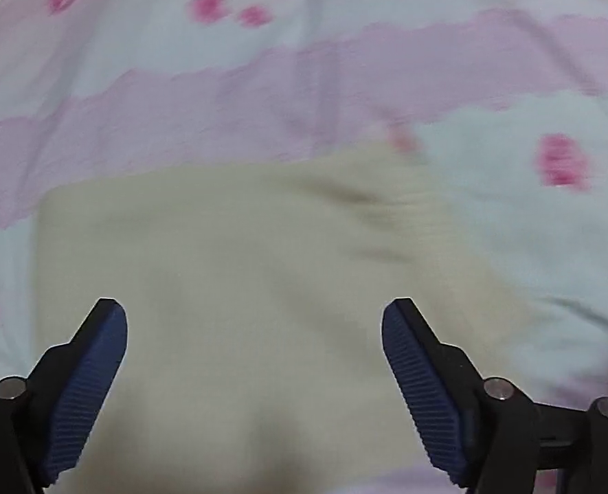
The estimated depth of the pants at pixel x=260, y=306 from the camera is 11.5 in.
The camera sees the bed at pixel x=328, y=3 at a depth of 15.7 in.
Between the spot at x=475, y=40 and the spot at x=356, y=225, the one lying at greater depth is the spot at x=475, y=40.
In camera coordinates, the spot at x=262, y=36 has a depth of 15.1 in.
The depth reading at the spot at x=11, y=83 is 14.3 in.
